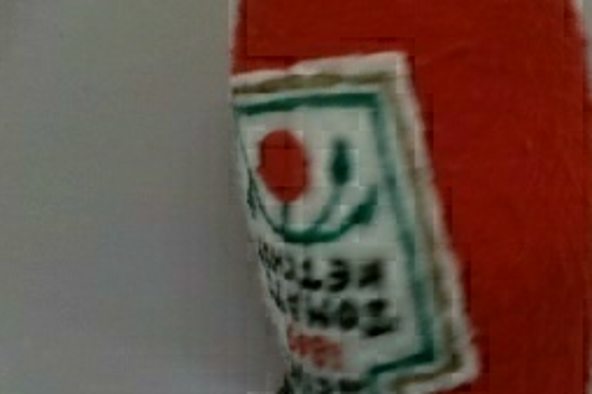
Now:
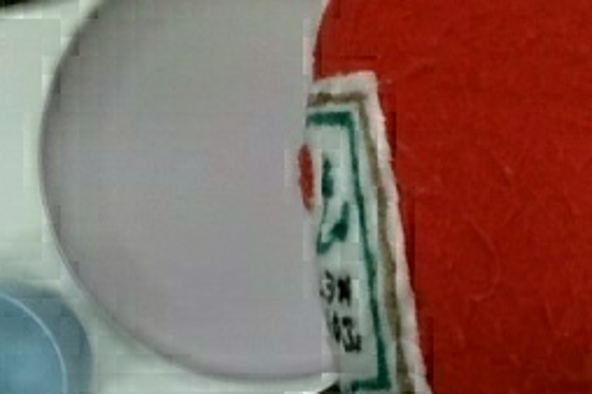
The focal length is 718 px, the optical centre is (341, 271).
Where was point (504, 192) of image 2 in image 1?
moved
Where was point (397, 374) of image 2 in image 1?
moved
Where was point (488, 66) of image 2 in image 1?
moved
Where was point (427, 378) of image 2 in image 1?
moved
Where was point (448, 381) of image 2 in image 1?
moved
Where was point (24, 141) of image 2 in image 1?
out of view
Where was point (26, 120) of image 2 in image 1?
out of view
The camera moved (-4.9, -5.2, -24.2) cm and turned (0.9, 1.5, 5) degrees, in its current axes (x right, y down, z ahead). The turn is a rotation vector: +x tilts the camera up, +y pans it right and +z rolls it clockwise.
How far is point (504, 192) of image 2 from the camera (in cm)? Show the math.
In image 1: it moved, so can't triangulate
Estimated depth ≈ 10.1 cm
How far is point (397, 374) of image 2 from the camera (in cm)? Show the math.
In image 1: it moved, so can't triangulate
Estimated depth ≈ 11.4 cm
